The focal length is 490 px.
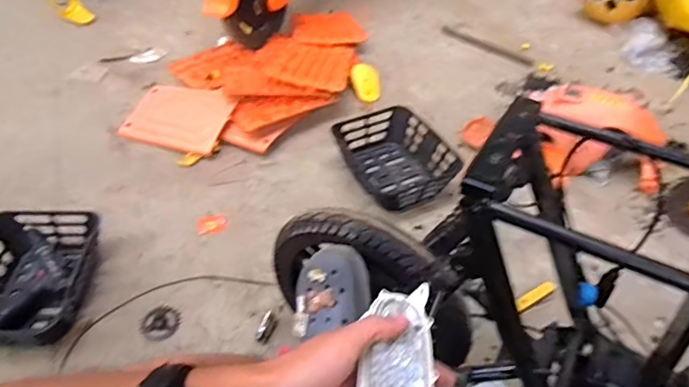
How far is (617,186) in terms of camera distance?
141.8 cm

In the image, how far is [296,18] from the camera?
1.991 meters

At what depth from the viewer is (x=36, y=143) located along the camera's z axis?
1445 millimetres

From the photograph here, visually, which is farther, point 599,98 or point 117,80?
point 117,80

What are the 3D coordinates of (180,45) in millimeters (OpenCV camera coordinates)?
(-657, -592, 1957)

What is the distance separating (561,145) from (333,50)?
0.853 meters

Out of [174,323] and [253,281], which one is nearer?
[174,323]

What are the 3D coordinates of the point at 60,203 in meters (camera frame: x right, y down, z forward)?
(-0.780, 0.028, 1.330)

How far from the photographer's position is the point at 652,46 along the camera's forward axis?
1.965 m

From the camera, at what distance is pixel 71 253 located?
117.3 centimetres

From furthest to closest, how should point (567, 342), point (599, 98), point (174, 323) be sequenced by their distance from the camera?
point (599, 98) > point (174, 323) > point (567, 342)

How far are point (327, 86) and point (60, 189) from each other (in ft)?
2.755

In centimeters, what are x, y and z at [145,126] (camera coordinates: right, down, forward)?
(-62.4, -21.1, 152.9)

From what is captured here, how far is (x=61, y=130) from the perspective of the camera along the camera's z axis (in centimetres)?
146.9

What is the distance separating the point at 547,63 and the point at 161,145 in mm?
1411

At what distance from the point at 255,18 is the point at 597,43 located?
135.0cm

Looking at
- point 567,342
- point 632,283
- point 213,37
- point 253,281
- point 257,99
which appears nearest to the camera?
point 567,342

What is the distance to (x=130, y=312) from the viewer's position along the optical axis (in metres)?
1.104

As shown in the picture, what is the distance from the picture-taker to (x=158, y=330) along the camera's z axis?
106.8 cm

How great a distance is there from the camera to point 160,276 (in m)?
1.174

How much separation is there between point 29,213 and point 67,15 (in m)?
1.266

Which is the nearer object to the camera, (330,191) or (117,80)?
(330,191)

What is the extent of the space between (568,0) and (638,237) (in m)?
1.404
